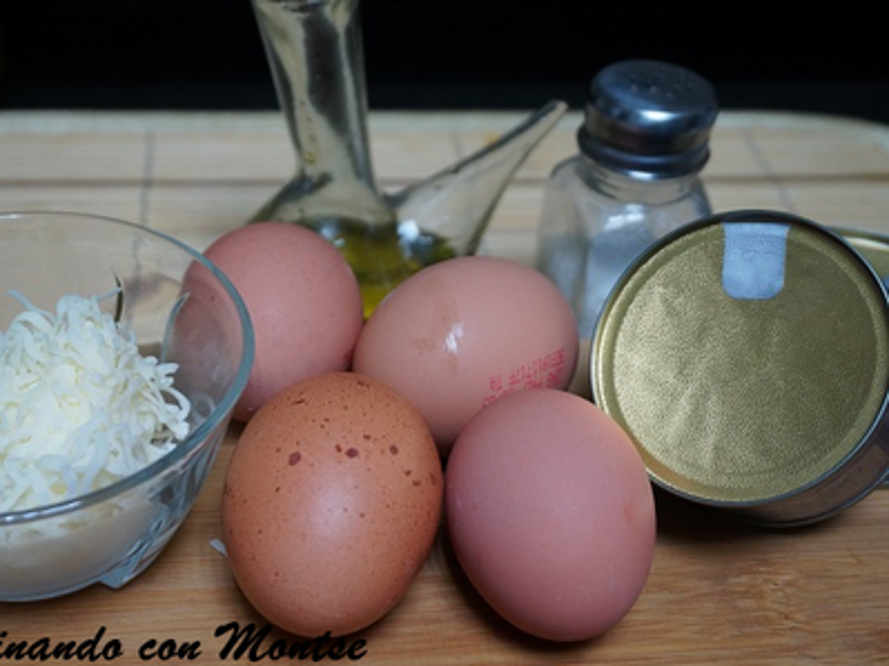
Q1. Could you tell me the width of the salt shaker in m? Leave out the unit.
A1. 0.040

Q2. Would you say the egg shell @ 330,504 is wider than 0.08 metres? Write 1 for yes and 0 for no.
A2. 0

Q3. Pick the nearer of the metal shaker cap and the egg shell @ 330,504.
A3. egg shell

Q4. How far does the egg shell @ 330,504 sit from the metal shaker cap @ 649,119 in m? Leave out the unit.
A4. 0.146

Q5. Ignore everything else; how wide is the metal shaker cap in m? Leave out the unit.
A5. 0.034

